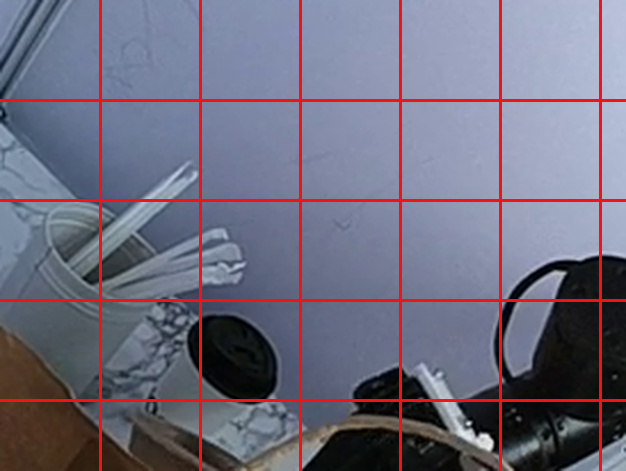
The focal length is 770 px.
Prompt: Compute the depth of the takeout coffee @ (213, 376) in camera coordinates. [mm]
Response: 616 mm

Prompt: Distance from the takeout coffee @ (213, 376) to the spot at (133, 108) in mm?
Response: 412 mm

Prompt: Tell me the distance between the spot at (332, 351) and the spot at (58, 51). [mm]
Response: 499 mm

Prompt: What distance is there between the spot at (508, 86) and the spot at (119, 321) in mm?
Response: 460 mm

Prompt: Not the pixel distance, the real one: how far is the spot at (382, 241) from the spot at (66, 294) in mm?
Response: 409 mm

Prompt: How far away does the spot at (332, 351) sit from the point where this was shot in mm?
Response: 890 mm

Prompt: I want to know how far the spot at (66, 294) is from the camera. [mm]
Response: 518 mm

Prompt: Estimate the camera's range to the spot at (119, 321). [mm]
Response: 541 mm

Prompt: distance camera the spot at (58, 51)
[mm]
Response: 914 mm

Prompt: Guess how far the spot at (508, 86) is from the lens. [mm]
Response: 766 mm

